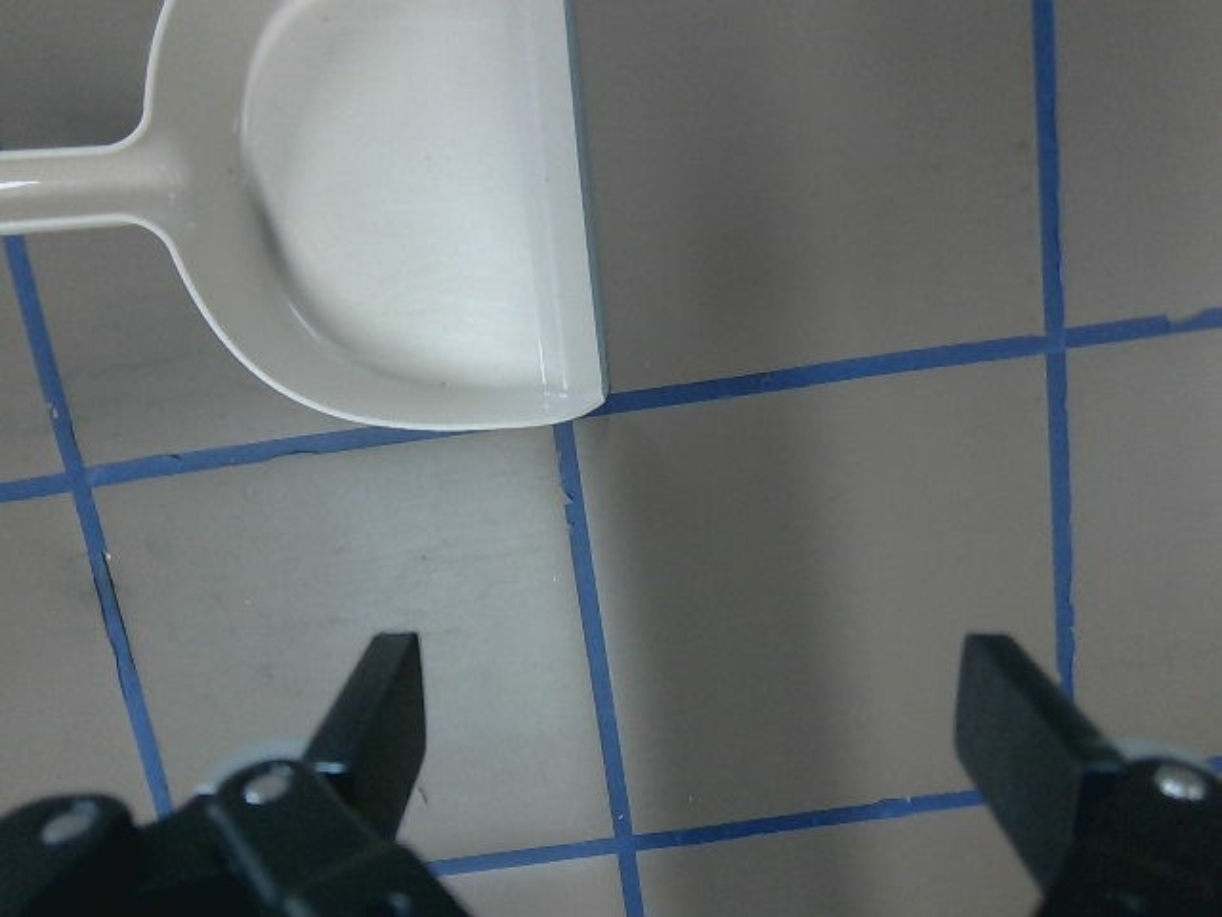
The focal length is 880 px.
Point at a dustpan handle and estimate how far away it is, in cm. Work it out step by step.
Location: (86, 186)
Endpoints: (86, 148), (93, 226)
Size in the image = √((93 - 86)² + (226 - 148)²) = 78 px
True size ≈ 3.3 cm
Depth = focal length × true size / size in the image = 880 × 3.3 / 78 = 37.2 cm
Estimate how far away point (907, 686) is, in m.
0.440
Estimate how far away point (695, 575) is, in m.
0.431
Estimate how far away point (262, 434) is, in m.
0.419
